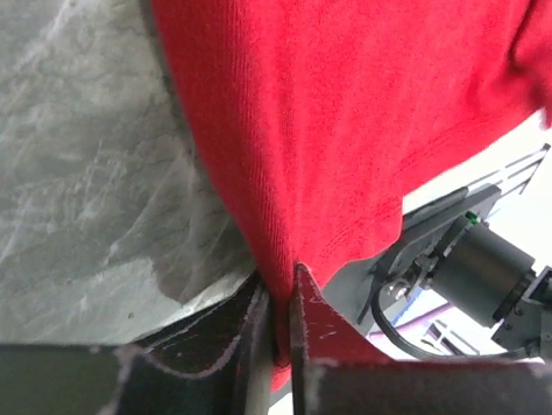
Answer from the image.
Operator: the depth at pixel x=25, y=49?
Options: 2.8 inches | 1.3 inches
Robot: 2.8 inches
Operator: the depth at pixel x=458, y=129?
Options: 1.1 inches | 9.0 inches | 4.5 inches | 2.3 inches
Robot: 9.0 inches
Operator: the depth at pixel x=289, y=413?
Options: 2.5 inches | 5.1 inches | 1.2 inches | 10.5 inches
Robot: 1.2 inches
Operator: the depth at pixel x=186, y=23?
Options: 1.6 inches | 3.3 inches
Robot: 3.3 inches
